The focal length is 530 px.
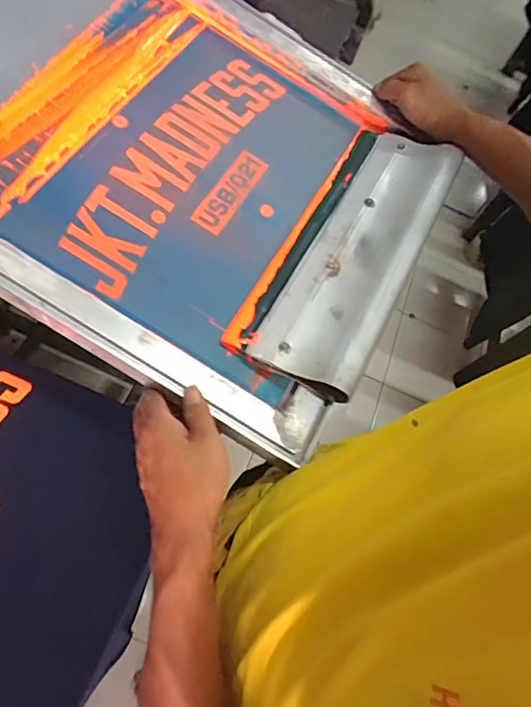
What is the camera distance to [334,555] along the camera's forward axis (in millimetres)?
323

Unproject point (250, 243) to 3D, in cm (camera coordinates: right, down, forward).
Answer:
(-1.5, -11.1, 54.2)

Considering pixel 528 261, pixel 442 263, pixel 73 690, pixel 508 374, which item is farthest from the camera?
pixel 442 263

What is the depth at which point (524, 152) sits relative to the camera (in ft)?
1.766

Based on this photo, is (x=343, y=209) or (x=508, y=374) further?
(x=343, y=209)

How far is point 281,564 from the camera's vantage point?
0.359 metres

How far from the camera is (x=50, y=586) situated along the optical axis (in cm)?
49.7

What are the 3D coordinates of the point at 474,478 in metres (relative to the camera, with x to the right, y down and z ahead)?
(0.109, 0.065, 0.277)

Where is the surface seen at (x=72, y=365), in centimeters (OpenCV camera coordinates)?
(-20.7, 1.3, 57.3)

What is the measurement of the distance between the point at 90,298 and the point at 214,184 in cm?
19.9

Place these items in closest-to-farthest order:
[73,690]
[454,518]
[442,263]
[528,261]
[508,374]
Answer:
[454,518] < [508,374] < [73,690] < [528,261] < [442,263]

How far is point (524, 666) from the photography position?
0.191 m

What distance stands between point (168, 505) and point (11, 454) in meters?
0.243

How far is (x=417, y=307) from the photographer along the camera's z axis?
1883mm

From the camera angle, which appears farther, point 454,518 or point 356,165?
point 356,165

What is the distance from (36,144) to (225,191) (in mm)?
185

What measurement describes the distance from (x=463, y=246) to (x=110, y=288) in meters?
1.568

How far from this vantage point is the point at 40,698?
0.460 metres

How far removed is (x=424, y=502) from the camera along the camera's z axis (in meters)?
0.291

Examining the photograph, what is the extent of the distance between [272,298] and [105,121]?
0.828ft

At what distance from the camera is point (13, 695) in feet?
1.490

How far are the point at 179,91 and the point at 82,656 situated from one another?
2.019 ft

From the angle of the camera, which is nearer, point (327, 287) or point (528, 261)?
point (327, 287)
